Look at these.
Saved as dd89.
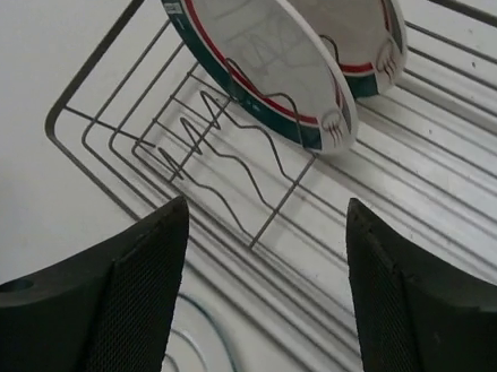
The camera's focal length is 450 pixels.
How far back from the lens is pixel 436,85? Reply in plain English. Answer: The depth is 0.383 metres.
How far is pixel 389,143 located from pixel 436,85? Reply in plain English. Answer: Estimated: 0.068 metres.
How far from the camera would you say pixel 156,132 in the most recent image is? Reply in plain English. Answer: 0.493 metres, roughly.
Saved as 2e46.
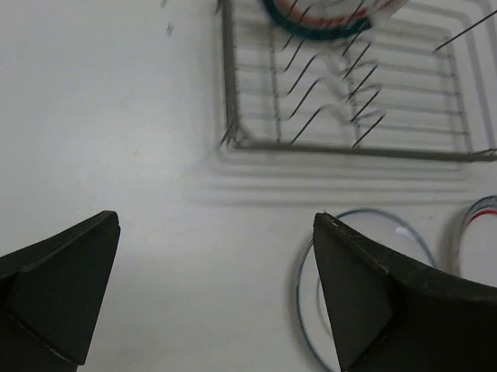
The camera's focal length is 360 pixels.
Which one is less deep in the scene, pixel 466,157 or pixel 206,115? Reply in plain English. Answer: Pixel 206,115.
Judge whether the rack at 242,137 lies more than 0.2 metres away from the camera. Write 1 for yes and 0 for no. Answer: 1
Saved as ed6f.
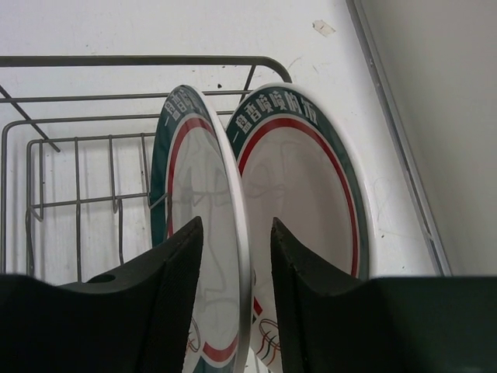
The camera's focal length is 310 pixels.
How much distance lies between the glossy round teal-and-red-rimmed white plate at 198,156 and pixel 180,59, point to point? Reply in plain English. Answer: The distance is about 0.084 metres.
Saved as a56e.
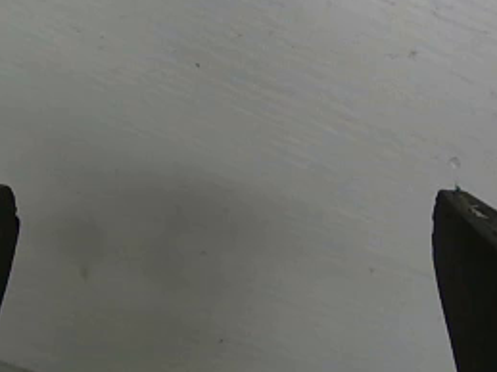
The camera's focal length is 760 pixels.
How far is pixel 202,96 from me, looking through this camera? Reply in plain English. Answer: That's 0.265 metres.
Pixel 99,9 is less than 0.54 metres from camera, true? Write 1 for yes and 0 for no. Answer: 1
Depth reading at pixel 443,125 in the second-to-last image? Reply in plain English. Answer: Roughly 0.348 metres from the viewpoint.
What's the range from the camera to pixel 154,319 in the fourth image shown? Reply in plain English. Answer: The camera is 0.289 metres from pixel 154,319 in the fourth image shown.
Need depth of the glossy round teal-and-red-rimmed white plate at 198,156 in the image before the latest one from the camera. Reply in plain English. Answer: Around 0.199 metres.
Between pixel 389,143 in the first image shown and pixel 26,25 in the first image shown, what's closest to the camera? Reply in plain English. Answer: Pixel 389,143 in the first image shown.
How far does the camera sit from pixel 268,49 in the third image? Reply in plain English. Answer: I'd say 0.389 metres.
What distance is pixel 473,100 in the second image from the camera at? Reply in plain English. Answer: It's roughly 0.574 metres from the lens.
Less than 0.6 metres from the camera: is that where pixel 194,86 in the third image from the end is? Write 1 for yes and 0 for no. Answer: 1
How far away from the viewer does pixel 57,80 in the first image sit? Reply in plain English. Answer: Close to 0.577 metres.
